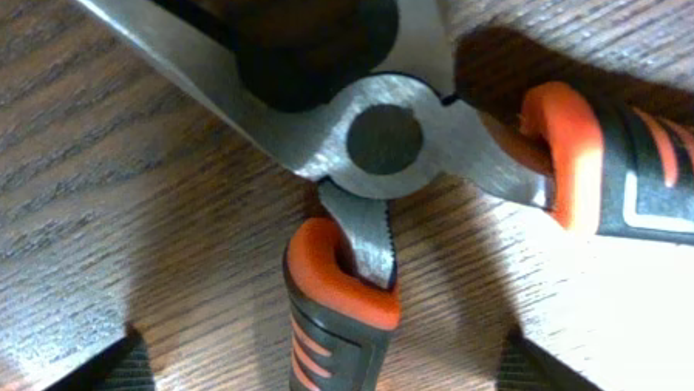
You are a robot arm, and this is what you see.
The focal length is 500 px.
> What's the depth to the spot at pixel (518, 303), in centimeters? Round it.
approximately 9 cm
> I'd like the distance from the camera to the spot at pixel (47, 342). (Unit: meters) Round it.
approximately 0.09 m
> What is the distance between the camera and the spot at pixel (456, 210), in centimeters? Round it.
approximately 8 cm
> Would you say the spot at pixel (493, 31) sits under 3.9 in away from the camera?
yes
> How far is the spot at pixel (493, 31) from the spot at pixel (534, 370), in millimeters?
approximately 53 mm
